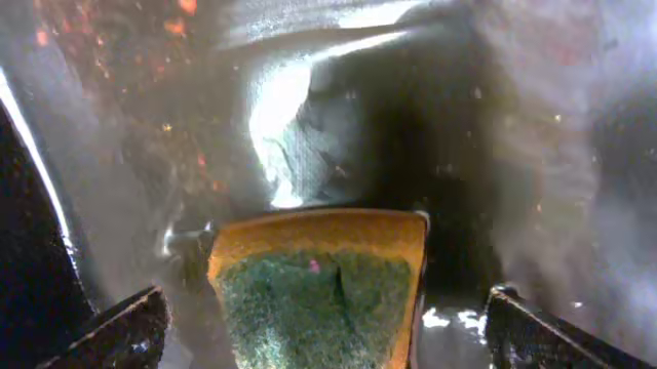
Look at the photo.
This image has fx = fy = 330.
What's the camera depth reading for the sponge located at (x=319, y=269)?
A: 81 millimeters B: 117 millimeters

A

How far back from the lens is pixel (x=110, y=326)?
A: 271 millimeters B: 138 millimeters C: 70 millimeters

C

Has pixel (x=455, y=123) got more than 38 millimeters of space between it and the camera?
A: No B: Yes

B

